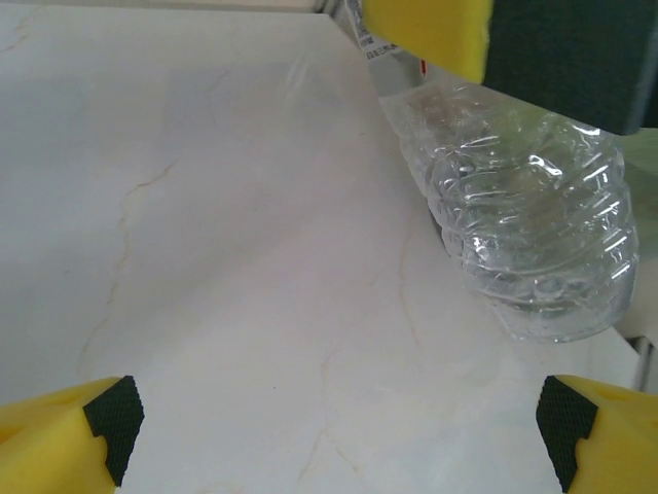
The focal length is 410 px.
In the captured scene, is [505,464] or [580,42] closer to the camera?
[580,42]

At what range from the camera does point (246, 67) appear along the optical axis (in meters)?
0.49

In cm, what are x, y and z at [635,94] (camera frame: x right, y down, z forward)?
(6.1, -3.0, 7.9)

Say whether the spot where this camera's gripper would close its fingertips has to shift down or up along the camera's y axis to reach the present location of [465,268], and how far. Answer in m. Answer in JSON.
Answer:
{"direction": "up", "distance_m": 0.027}

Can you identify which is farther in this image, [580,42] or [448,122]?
[448,122]

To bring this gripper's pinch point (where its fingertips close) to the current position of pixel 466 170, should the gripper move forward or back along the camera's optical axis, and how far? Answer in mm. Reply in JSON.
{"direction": "forward", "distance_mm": 39}

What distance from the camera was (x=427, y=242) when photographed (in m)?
0.47

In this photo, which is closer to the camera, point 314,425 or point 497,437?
point 314,425

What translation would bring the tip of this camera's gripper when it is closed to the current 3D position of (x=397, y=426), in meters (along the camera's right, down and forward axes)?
(0.053, 0.109, 0.228)

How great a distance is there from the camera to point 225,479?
0.25m

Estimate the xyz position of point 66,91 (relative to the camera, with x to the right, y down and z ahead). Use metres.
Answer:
(-0.230, -0.136, 0.350)

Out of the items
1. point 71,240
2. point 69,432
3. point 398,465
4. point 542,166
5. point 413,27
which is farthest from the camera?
point 398,465

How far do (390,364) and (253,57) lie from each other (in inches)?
15.94

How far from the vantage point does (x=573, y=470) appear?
8.1 centimetres

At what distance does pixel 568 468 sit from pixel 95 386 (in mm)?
101

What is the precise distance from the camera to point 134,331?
27.0 cm

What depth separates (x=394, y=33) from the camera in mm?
99

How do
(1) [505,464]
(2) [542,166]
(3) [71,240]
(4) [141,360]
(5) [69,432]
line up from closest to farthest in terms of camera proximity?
1. (5) [69,432]
2. (2) [542,166]
3. (4) [141,360]
4. (3) [71,240]
5. (1) [505,464]

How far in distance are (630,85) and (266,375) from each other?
273mm

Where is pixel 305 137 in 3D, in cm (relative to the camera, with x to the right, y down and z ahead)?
(-2.8, -12.6, 46.9)

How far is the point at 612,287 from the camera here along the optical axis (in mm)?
135

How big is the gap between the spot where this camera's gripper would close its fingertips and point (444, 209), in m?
0.08

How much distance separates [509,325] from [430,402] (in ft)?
0.72

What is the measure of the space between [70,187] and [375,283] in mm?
270

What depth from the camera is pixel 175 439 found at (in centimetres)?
24.7

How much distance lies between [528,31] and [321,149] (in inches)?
15.78

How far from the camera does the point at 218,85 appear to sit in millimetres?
447
